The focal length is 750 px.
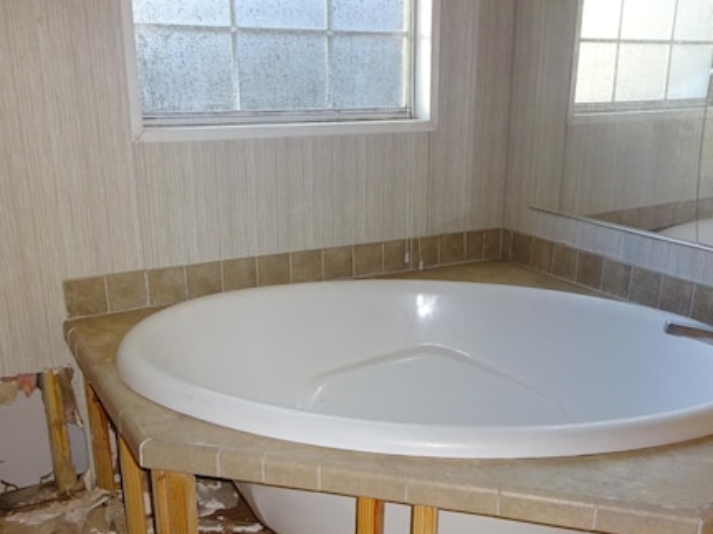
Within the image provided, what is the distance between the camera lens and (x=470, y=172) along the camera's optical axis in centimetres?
278

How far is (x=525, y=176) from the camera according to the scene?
9.07 feet

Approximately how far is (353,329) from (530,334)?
0.56m

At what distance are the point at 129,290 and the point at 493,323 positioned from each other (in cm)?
113

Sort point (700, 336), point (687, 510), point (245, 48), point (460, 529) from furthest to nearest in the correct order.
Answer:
point (245, 48) > point (700, 336) > point (460, 529) > point (687, 510)

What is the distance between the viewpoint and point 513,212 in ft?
9.29

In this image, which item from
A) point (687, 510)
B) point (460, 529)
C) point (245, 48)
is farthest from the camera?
point (245, 48)

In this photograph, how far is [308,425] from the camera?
1.45 meters

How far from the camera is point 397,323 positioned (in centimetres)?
245

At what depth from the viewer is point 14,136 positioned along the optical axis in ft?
6.70

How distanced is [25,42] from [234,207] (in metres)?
0.71

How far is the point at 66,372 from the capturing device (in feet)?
7.33

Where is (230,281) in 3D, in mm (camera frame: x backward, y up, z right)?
(-2418, -49, -399)

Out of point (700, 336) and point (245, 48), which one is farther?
point (245, 48)

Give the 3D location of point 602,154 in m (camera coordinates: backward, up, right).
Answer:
(-2.46, 0.36, 0.80)

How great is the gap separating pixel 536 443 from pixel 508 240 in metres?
1.55

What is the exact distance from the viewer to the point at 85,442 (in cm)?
231

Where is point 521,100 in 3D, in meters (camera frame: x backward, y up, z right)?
(-2.74, 0.60, 0.60)

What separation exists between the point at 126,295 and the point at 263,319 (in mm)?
411

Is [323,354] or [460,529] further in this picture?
[323,354]

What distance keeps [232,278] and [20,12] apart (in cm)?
93

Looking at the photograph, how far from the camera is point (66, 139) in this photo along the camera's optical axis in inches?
82.9

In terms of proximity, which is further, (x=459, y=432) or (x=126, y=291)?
(x=126, y=291)
